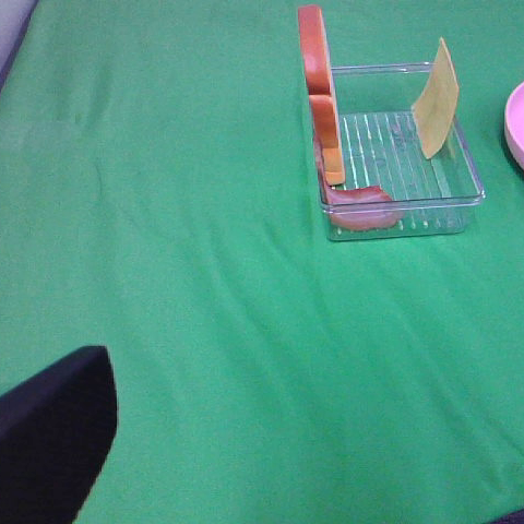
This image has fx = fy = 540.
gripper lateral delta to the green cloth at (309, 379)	12 mm to the left
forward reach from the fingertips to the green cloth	218 mm
